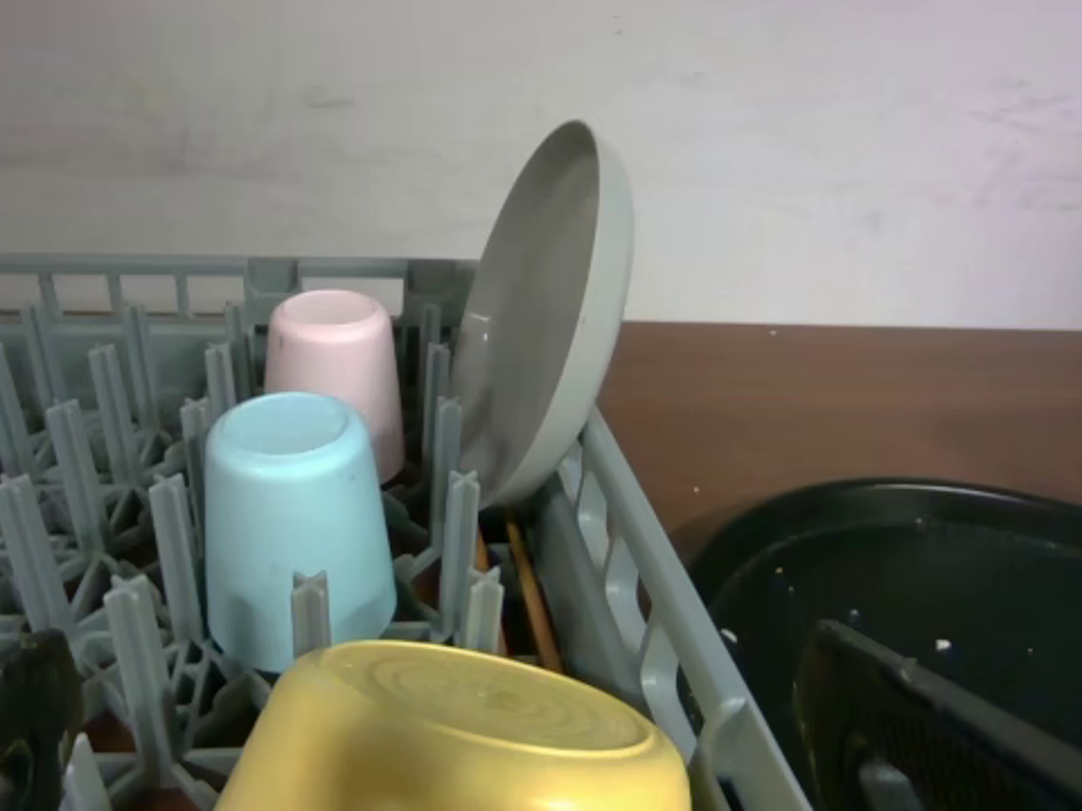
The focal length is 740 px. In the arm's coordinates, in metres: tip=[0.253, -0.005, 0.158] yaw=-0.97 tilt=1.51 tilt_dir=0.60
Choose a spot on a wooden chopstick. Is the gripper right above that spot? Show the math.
Wooden chopstick: pixel (533, 604)
Where the gripper would land: below the image
Error right in the image: about 0.046 m
Error up in the image: about 0.165 m
Image right, in the arm's axes = (cos(yaw), sin(yaw)) = (cos(-0.97), sin(-0.97)) = (0.565, -0.825)
Image up, in the arm's axes = (-sin(yaw), cos(yaw)) = (0.825, 0.565)
Move = error right * image right + error up * image up = 0.046 * (0.565, -0.825) + 0.165 * (0.825, 0.565) = (0.162, 0.055) m
New position = tip + move = (0.253, -0.005) + (0.162, 0.055) = (0.415, 0.050) m
Distance to move = sqrt(0.162^2 + 0.055^2) = 0.171 m
Lined up (within 0.02 m)? 0.171 >= 0.02, so no
